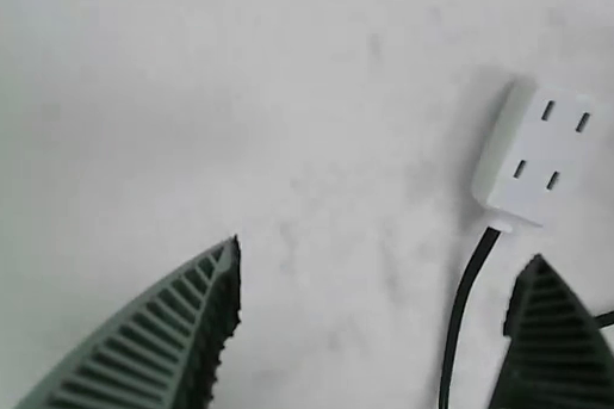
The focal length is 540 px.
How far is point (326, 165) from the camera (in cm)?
19.7
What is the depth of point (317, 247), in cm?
20.8
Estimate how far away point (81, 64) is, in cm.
19.2
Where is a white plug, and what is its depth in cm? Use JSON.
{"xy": [547, 130], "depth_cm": 17.9}
